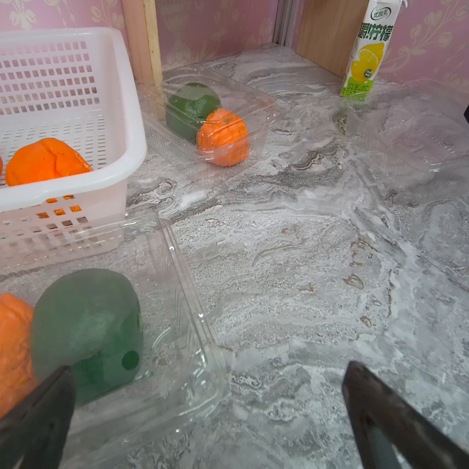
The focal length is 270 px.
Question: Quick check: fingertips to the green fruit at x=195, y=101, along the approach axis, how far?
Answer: Close to 302 millimeters.

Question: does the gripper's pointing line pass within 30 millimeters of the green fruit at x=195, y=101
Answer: No

